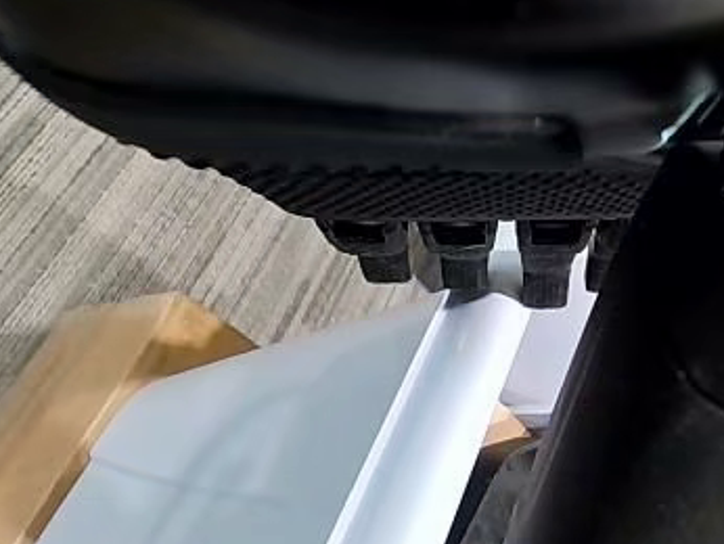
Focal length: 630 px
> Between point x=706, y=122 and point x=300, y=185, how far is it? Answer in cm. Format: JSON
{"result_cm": 4.9}
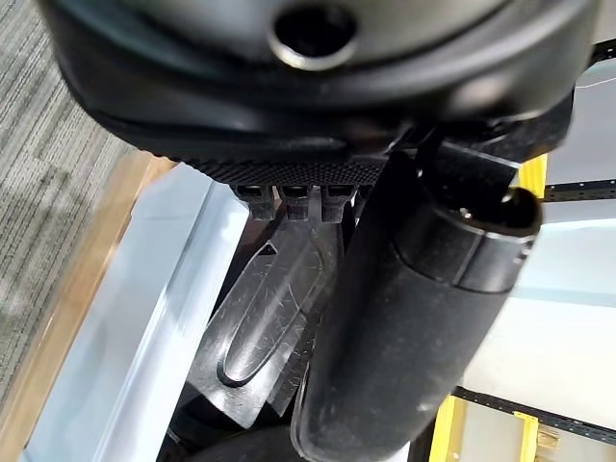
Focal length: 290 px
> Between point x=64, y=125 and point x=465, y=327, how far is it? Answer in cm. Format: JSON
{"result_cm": 62.4}
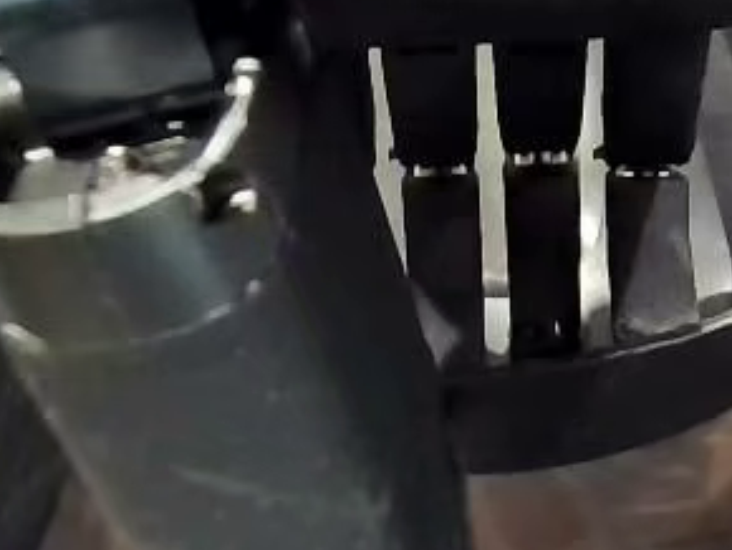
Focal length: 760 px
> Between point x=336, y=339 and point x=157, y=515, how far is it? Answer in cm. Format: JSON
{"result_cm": 2.3}
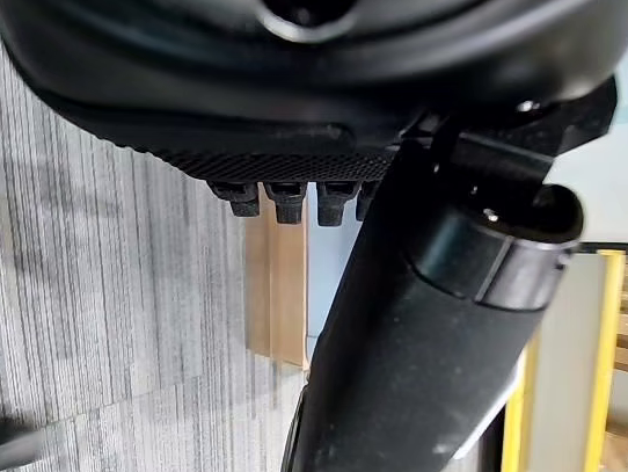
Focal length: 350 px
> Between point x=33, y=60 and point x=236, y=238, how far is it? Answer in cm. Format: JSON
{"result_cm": 71.2}
